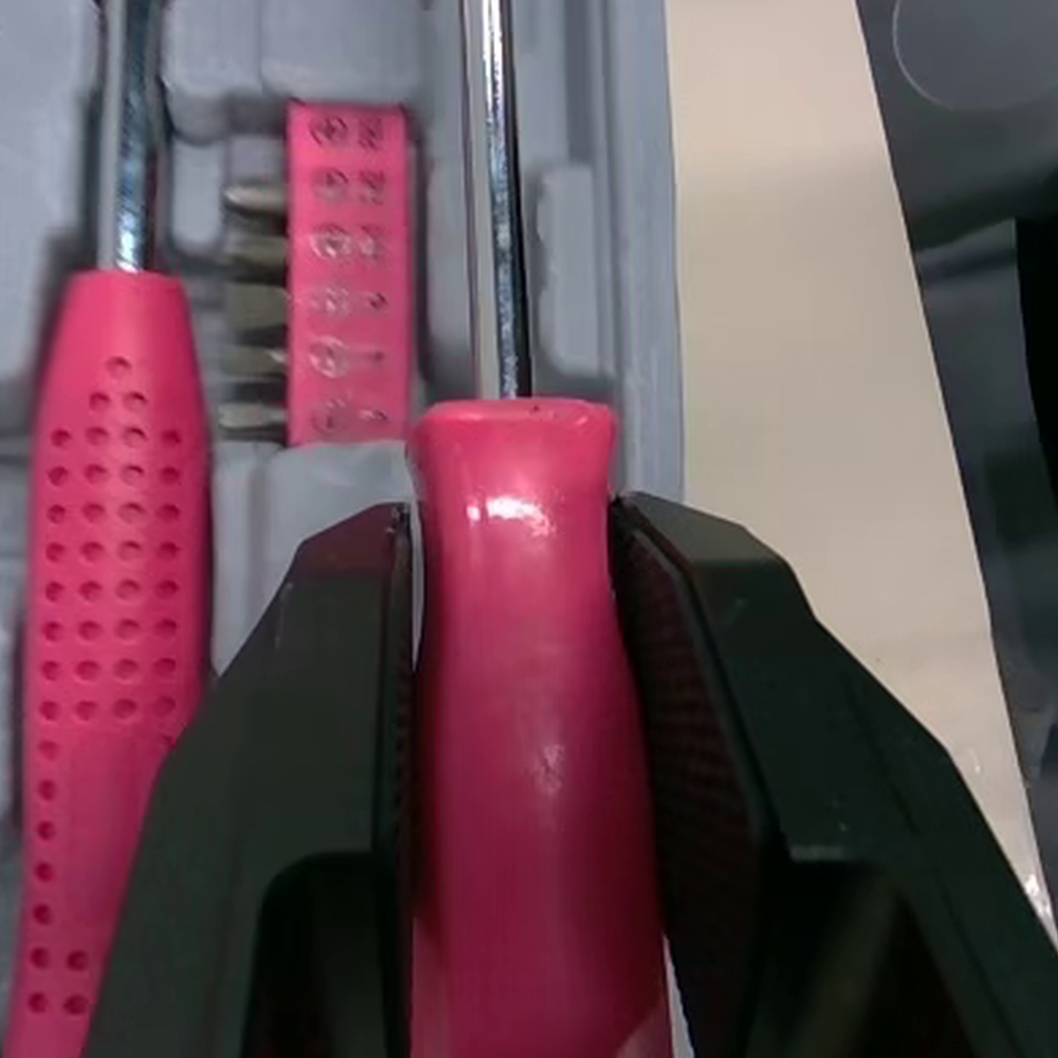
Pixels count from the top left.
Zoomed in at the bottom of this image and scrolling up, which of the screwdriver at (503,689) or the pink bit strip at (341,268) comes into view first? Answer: the screwdriver
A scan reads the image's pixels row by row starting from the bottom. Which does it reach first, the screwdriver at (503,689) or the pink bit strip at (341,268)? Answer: the screwdriver
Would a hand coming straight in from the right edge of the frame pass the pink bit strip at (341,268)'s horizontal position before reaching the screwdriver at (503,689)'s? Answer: no
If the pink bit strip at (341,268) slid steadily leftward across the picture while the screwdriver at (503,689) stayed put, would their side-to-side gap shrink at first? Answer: no
